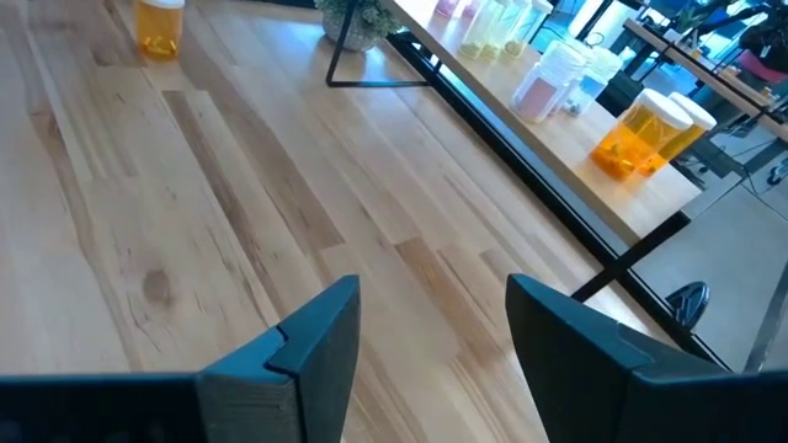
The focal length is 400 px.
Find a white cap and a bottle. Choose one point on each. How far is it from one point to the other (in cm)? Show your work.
White cap: pixel (702, 117), depth ≈ 33.7 cm
Bottle: pixel (655, 118), depth ≈ 32.2 cm
Gap across the image ≈ 5.1 cm
Depth gap = 33.7 - 32.2 = 1.5 cm
Total distance = sqrt(gap across the image^2 + depth gap^2) = sqrt(5.1^2 + 1.5^2) = 5.3 cm
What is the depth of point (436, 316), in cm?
35.5
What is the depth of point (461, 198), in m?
0.488
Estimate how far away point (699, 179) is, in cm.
284.9
